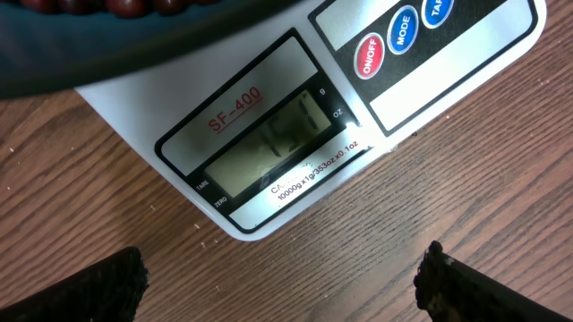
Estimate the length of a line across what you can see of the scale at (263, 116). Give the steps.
Actual size ≈ 15.7 cm
Opposite edges: (155, 168), (545, 18)
Size in pixels = √((545 − 155)² + (168 − 18)²) = 418 px
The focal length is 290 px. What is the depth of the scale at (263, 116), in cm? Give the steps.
Distance = focal length × actual size ÷ size in pixels = 290 × 15.7 ÷ 418 = 10.9 cm
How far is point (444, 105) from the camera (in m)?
0.12
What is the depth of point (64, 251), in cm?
14.5
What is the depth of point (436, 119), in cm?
13.2
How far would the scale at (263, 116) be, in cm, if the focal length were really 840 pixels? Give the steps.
Distance = focal length × actual size ÷ size in pixels = 840 × 15.7 ÷ 418 = 31.6 cm
